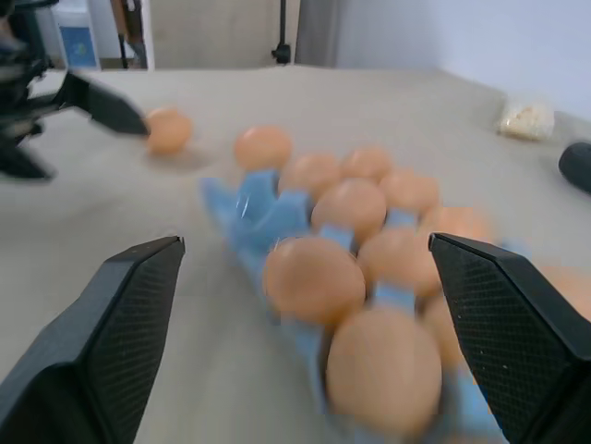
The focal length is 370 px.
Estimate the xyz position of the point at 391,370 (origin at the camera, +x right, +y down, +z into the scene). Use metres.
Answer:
(0.034, 0.050, 0.122)

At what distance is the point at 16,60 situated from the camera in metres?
0.22

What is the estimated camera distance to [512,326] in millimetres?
68

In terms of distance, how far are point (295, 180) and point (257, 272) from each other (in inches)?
3.32

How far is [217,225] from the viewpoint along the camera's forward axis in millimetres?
253

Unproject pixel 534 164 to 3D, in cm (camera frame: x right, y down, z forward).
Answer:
(27.3, -6.3, 40.4)

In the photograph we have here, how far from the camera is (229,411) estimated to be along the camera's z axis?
147mm

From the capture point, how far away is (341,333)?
13.8 cm

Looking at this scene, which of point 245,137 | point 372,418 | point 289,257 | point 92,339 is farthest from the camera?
point 245,137

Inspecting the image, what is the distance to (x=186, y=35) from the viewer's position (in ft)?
3.15

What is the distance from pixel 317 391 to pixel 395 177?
15.2 centimetres

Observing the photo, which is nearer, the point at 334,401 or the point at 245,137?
the point at 334,401

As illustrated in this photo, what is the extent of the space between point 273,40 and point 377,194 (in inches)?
37.26

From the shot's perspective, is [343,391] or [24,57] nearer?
[343,391]

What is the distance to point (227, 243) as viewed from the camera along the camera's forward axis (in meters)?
0.24

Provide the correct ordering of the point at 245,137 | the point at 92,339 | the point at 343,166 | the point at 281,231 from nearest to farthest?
the point at 92,339
the point at 281,231
the point at 343,166
the point at 245,137

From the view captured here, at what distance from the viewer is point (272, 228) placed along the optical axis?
0.22m

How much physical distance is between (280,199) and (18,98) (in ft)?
0.59

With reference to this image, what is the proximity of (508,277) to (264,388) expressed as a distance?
0.390ft

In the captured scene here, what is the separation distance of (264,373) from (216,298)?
51 mm

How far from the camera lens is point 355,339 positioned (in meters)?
0.13

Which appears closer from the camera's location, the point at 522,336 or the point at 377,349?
the point at 522,336

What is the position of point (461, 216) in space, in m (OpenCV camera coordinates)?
(0.093, -0.002, 0.198)
